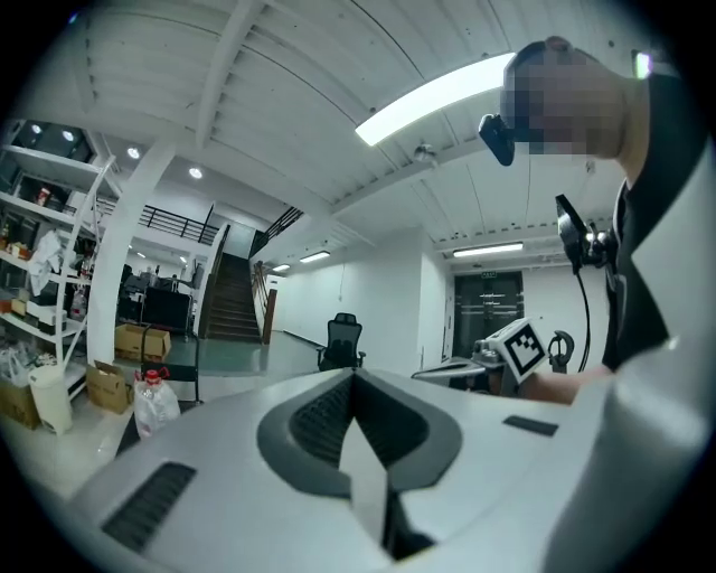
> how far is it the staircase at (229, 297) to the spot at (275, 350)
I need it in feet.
Roughly 7.5 ft in a straight line.
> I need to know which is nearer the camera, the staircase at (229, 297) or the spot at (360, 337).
That would be the spot at (360, 337).
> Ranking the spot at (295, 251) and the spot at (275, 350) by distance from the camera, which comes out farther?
My answer is the spot at (295, 251).
